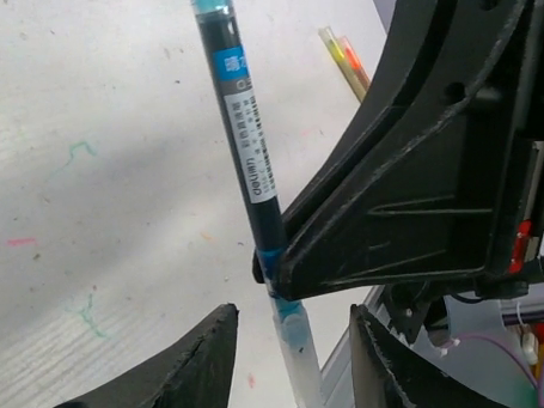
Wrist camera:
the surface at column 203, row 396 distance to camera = 4 inches
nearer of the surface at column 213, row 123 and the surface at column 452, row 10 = the surface at column 452, row 10
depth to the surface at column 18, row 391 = 8 inches
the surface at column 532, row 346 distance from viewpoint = 33 inches
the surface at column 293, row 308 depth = 6 inches
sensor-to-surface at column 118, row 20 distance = 12 inches
